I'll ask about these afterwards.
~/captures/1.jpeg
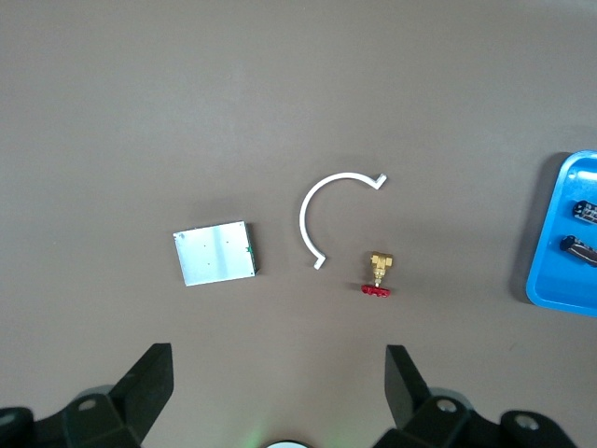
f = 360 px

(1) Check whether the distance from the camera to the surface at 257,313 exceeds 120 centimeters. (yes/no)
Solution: no
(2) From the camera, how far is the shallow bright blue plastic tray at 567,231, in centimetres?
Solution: approx. 61.0 centimeters
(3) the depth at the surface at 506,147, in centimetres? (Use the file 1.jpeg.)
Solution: approx. 59.9 centimeters
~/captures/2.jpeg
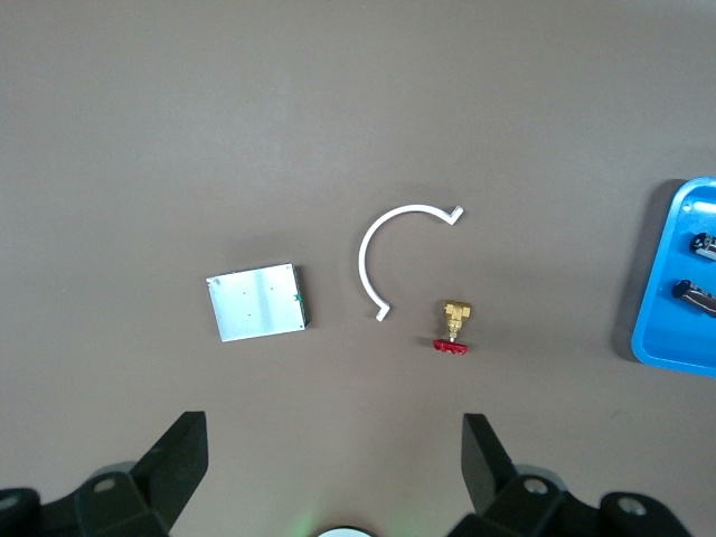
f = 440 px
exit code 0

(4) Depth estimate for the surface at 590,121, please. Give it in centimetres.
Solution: approx. 58.6 centimeters
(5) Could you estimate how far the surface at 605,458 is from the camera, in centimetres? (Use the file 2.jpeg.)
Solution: approx. 66.5 centimeters
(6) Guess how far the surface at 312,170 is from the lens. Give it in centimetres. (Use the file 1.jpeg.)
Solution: approx. 63.1 centimeters
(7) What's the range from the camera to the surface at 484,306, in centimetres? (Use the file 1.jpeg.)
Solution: approx. 64.6 centimeters
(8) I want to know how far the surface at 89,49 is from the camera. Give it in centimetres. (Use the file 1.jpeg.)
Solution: approx. 62.7 centimeters
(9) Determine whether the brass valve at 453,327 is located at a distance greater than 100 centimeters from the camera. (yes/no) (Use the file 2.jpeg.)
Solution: no
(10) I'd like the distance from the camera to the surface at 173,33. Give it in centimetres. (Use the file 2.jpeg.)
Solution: approx. 61.0 centimeters
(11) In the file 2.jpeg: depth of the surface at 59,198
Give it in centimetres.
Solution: approx. 66.5 centimeters
